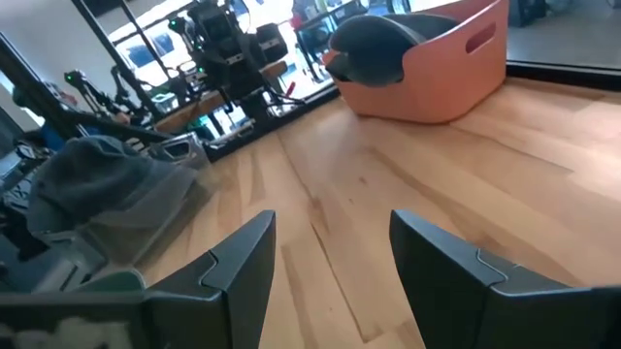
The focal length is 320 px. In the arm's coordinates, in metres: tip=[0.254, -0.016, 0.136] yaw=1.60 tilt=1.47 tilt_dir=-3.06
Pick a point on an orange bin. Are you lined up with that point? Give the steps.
Orange bin: at (453, 66)
Where the gripper would land if it went straight down: below the picture
Error right in the picture ≈ 0.154 m
Error up in the picture ≈ 0.316 m
Picture right, in the arm's axes = (cos(yaw), sin(yaw)) = (cos(1.60), sin(1.60)) = (-0.029, 1.000)
Picture up, in the arm's axes = (-sin(yaw), cos(yaw)) = (-1.000, -0.029)
Move = error right × picture right + error up × picture up = 0.154 × (-0.029, 1.000) + 0.316 × (-1.000, -0.029) = (-0.320, 0.145) m
Goal = tip + move = (0.254, -0.016) + (-0.320, 0.145) = (-0.066, 0.129) m
Length of the move = √((-0.320)² + 0.145²) = 0.351 m
Lined up (within 0.02 m)? 0.351 ≥ 0.02, so no
